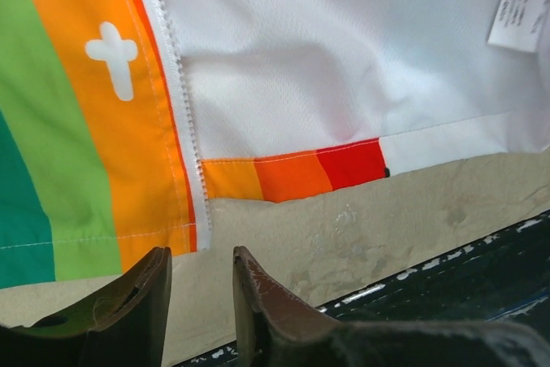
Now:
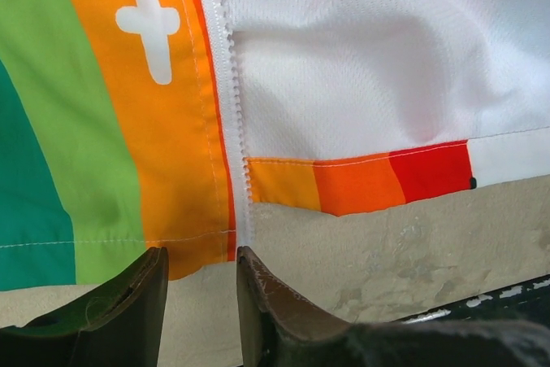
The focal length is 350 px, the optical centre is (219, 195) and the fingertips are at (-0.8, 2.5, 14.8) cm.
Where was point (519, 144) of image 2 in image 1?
[419, 139]
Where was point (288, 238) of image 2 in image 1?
[242, 229]
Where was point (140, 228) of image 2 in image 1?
[112, 225]
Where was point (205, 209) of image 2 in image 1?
[167, 205]
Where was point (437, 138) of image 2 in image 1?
[355, 137]
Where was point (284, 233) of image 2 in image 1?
[238, 224]
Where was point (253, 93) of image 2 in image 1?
[201, 105]
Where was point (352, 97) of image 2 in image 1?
[282, 106]
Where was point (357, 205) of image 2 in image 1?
[292, 193]
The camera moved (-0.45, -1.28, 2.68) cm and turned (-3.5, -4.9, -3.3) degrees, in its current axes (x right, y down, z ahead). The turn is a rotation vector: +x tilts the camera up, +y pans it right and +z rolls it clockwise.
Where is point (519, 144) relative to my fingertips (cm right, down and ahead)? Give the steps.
Match in image 1: (419, 139)
Lens distortion: small
With the camera's turn undone = (419, 139) rotated by (3.5, 4.9, 3.3) degrees = (467, 126)
Parallax in x = 467 - 519 = -52 px
Pixels from centre = 467 - 219 = 248 px
Depth = (focal length · move right - pixels from centre · move ahead) / parallax = (350 · (-0.45) - 248 · 2.68) / (-52) = (-157.5 - 664.64) / (-52) = -822.14 / (-52) = 15.8 cm
Right of the camera ≈ 13.7 cm
Down from the camera ≈ -2.3 cm
Offset = (right, down, depth) - fingertips = (13.7, -2.3, 15.8) - (-0.8, 2.5, 14.8) = (14.5, -4.8, 1.0) cm
Between the fingers? no
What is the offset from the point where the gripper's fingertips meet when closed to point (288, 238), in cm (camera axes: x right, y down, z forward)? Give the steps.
Match in image 1: (242, 229)
Lens distortion: small
With the camera's turn undone = (242, 229) rotated by (3.5, 4.9, 3.3) degrees = (271, 210)
Parallax in y = 210 - 238 = -28 px
Pixels from centre = 210 - 195 = 15 px
Depth = (focal length · move down - pixels from centre · move ahead) / parallax = (350 · (-1.28) - 15 · 2.68) / (-28) = (-448 - 40.2) / (-28) = -488.2 / (-28) = 17.4 cm
Right of the camera = (x - centre x) · depth / focal length = (288 - 219) · 17.4 / 350 = 3.4 cm
Down from the camera = (y - centre y) · depth / focal length = (238 - 195) · 17.4 / 350 = 2.1 cm
Offset = (right, down, depth) - fingertips = (3.4, 2.1, 17.4) - (-0.8, 2.5, 14.8) = (4.2, -0.4, 2.6) cm
Between the fingers? no
